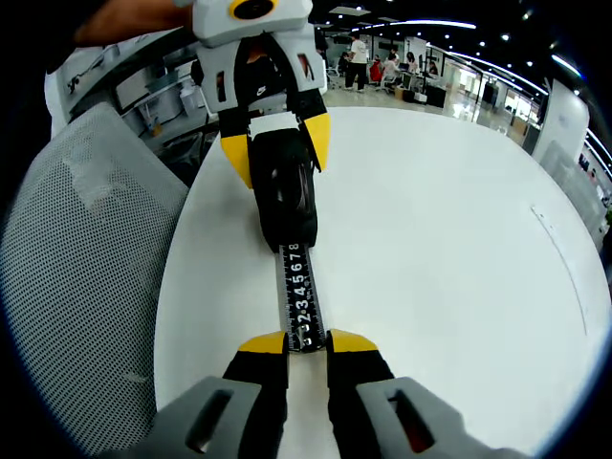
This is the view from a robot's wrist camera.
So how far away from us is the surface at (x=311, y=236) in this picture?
164 mm.
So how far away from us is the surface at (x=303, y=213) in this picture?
148 mm.
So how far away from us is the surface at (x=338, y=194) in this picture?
219 mm.
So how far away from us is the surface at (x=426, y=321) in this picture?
126 mm.
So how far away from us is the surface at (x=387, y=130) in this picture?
345 mm.
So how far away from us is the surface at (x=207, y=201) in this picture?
230 mm.
